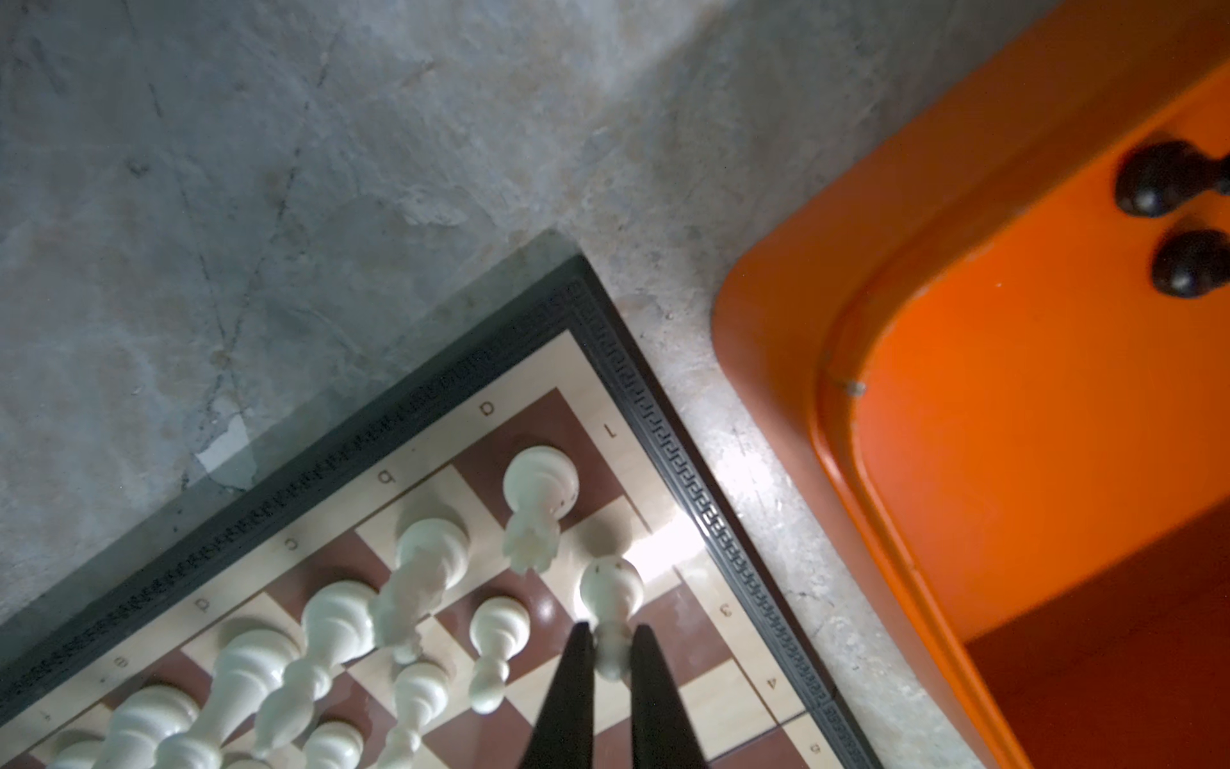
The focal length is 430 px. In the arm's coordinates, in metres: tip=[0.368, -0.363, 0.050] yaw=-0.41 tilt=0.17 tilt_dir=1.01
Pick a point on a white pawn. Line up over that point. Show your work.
White pawn: at (501, 618)
Where the gripper would land: (600, 569)
Gap right in the picture ≈ -0.026 m
Gap up in the picture ≈ -0.009 m
Picture right, in the arm's axes = (cos(yaw), sin(yaw)) = (cos(-0.41), sin(-0.41)) = (0.917, -0.399)
Picture up, in the arm's axes = (-sin(yaw), cos(yaw)) = (0.399, 0.917)
Move = gap right × picture right + gap up × picture up = -0.026 × (0.917, -0.399) + (-0.009) × (0.399, 0.917) = (-0.027, 0.002) m
Target = tip + move = (0.368, -0.363) + (-0.027, 0.002) = (0.341, -0.361) m
Distance to move = √((-0.027)² + 0.002²) = 0.027 m
Lined up before moving (within 0.02 m)? 0.027 ≥ 0.02, so no
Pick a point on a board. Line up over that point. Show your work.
Board: at (489, 404)
Where the gripper would land: (600, 569)
Gap right in the picture ≈ -0.026 m
Gap up in the picture ≈ 0.044 m
Picture right, in the arm's axes = (cos(yaw), sin(yaw)) = (cos(-0.41), sin(-0.41)) = (0.917, -0.399)
Picture up, in the arm's axes = (-sin(yaw), cos(yaw)) = (0.399, 0.917)
Move = gap right × picture right + gap up × picture up = -0.026 × (0.917, -0.399) + 0.044 × (0.399, 0.917) = (-0.006, 0.051) m
Target = tip + move = (0.368, -0.363) + (-0.006, 0.051) = (0.362, -0.312) m
Distance to move = √((-0.006)² + 0.051²) = 0.051 m
Lined up before moving (within 0.02 m)? 0.051 ≥ 0.02, so no
